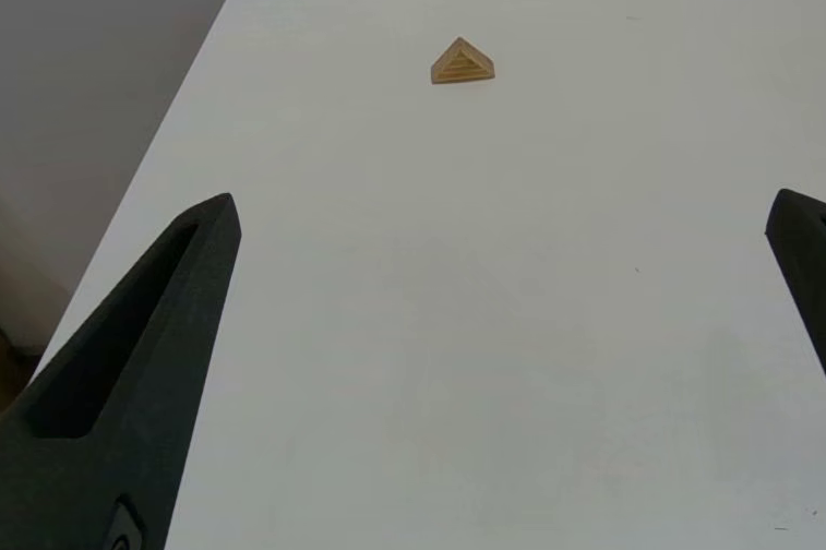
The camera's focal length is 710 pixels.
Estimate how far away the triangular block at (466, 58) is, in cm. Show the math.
Physical size ≈ 3.9 cm
Edge pixels: (436, 61), (488, 56)
Apparent size = sqrt((488 - 436)^2 + (61 - 56)^2) = 52 px
Depth = focal length * physical size / apparent size = 710 * 3.9 / 52 = 53.2 cm
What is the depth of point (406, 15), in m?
0.616
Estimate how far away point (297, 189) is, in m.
0.458
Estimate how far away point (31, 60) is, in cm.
77.2
